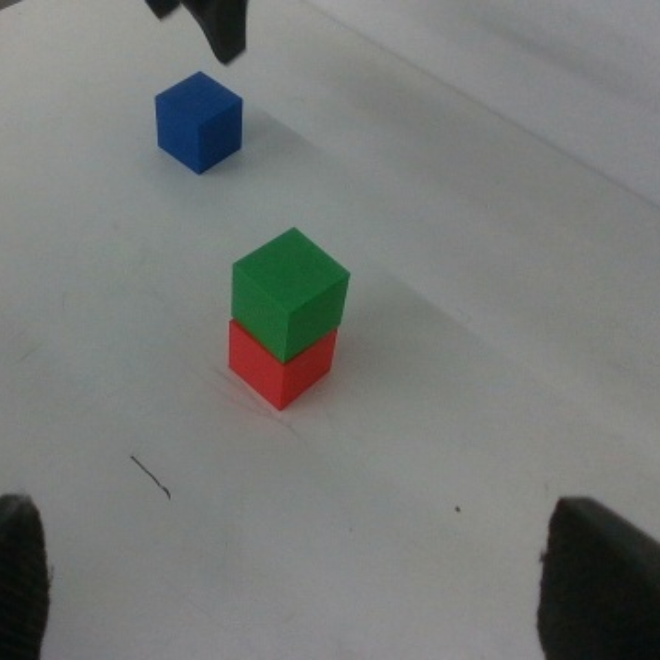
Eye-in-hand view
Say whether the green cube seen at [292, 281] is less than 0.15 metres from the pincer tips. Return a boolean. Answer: false
